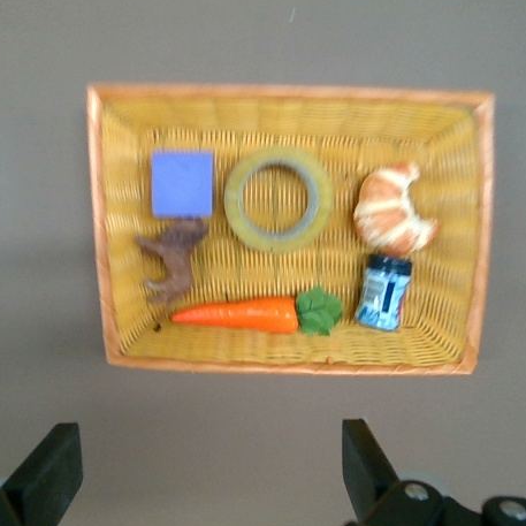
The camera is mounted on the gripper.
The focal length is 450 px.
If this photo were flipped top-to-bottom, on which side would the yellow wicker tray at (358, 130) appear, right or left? right
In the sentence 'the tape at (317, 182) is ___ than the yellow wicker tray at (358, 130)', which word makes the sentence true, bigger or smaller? smaller
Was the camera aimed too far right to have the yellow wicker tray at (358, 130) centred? no
